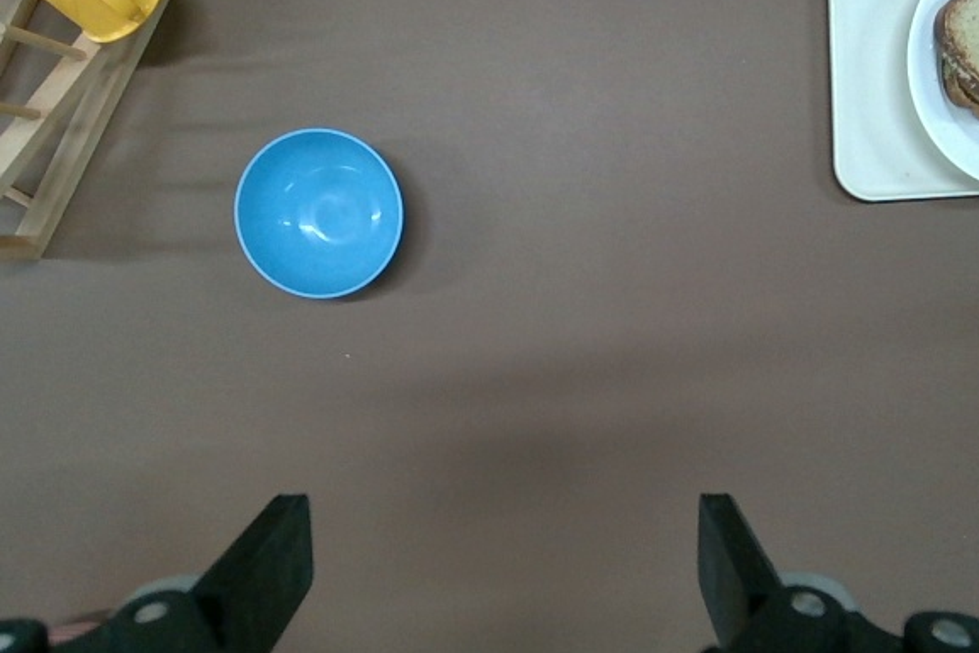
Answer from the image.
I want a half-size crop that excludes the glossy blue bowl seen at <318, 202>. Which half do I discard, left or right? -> Left.
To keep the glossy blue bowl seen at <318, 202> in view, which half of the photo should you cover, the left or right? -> Right.
